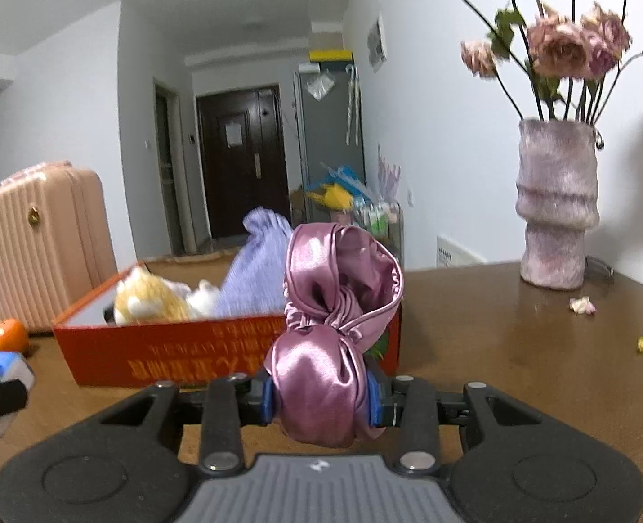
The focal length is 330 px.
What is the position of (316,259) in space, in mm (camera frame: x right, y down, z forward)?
(-2, -1, 141)

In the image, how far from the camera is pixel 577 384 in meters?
0.209

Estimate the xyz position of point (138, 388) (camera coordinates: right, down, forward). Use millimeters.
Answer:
(-171, 115, 262)

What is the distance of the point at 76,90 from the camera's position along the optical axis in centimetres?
197.6

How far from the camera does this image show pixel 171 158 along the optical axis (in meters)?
3.585

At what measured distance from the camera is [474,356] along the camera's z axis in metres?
0.278

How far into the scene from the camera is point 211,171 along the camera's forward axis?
4388mm

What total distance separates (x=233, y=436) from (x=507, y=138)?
99.7 centimetres

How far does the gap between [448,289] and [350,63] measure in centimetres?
287.0

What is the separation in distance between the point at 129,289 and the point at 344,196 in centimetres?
227.9

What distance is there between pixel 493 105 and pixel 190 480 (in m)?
1.076

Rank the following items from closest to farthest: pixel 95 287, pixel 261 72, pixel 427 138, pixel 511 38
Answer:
1. pixel 511 38
2. pixel 95 287
3. pixel 427 138
4. pixel 261 72

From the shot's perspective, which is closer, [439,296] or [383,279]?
[383,279]

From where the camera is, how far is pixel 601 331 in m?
0.275

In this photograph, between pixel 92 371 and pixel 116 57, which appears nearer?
pixel 92 371

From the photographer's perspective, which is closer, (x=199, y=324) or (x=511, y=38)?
(x=199, y=324)

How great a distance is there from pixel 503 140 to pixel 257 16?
3.357m

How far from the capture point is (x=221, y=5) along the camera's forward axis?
249.1 centimetres

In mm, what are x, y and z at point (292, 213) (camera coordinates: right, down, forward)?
(-391, -655, 4502)

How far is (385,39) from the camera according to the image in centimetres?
167.3

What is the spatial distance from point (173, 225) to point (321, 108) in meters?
2.067

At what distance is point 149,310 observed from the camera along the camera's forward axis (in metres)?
0.255

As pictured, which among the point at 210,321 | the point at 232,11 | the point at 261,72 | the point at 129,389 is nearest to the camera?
the point at 210,321
